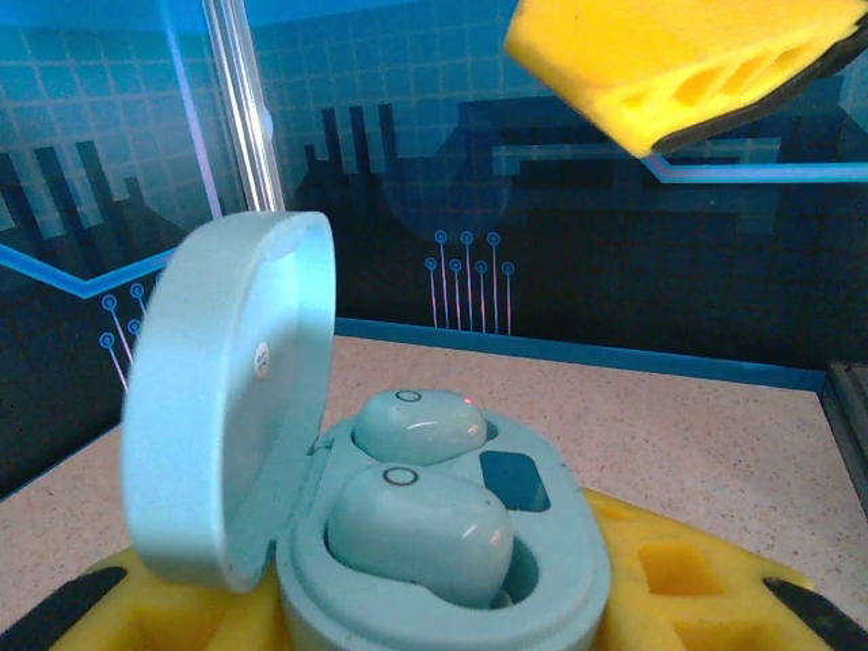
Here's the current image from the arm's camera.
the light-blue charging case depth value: 7.1 cm
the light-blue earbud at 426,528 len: 2.1 cm
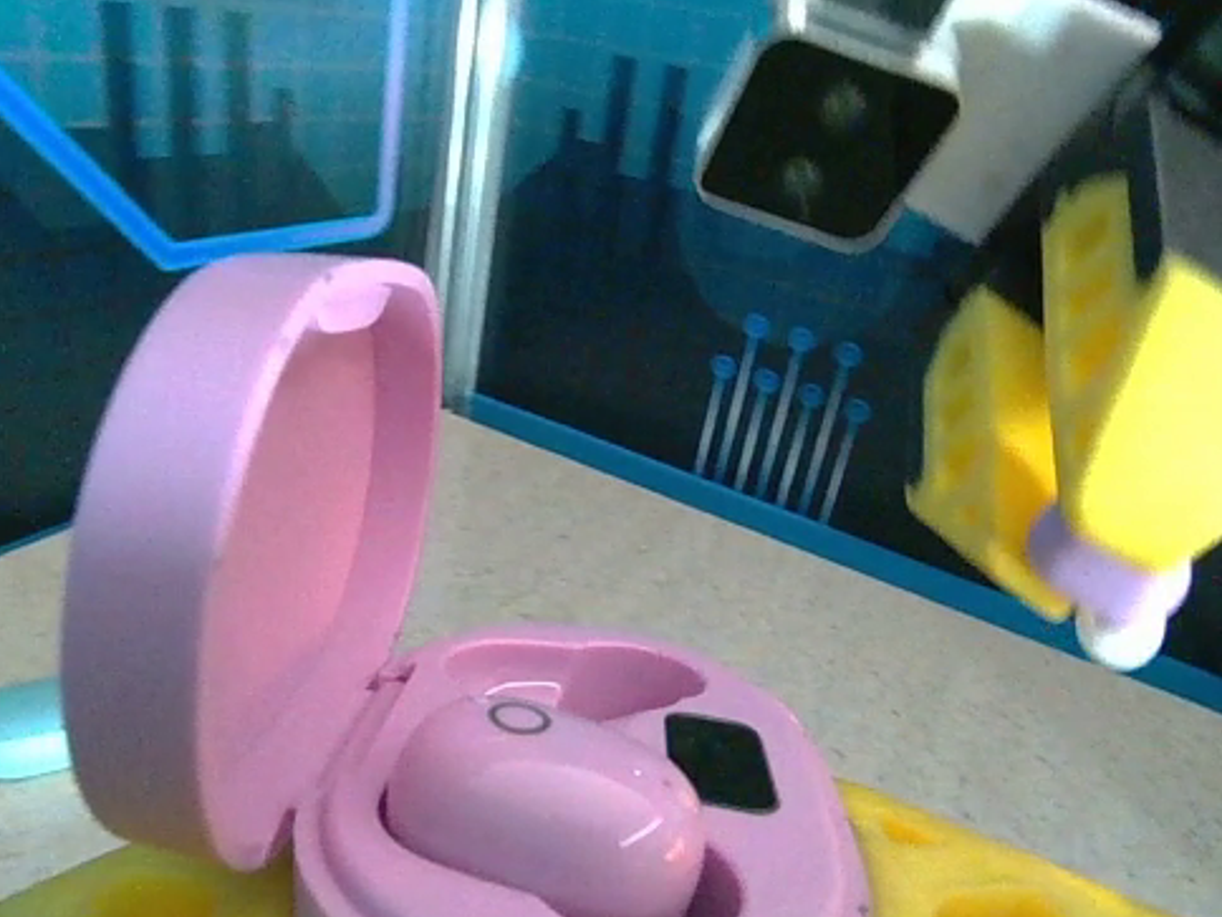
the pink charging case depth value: 6.7 cm
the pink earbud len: 2.0 cm
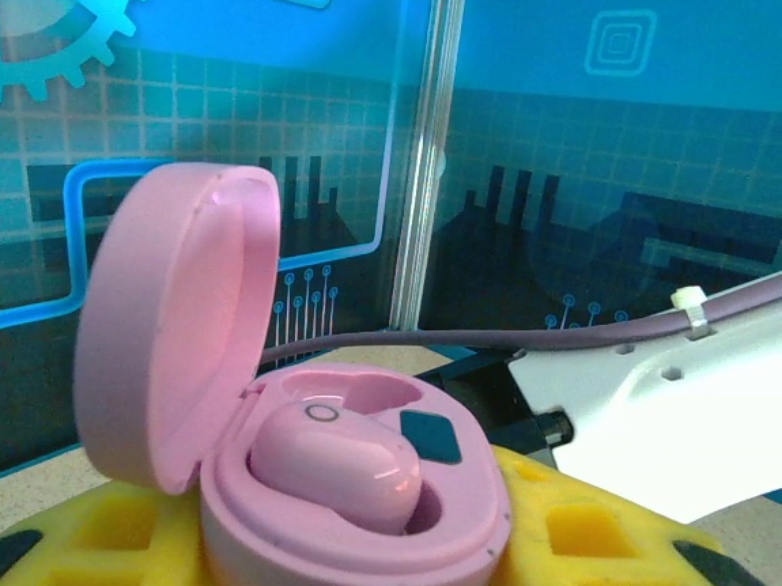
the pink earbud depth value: 5.9 cm
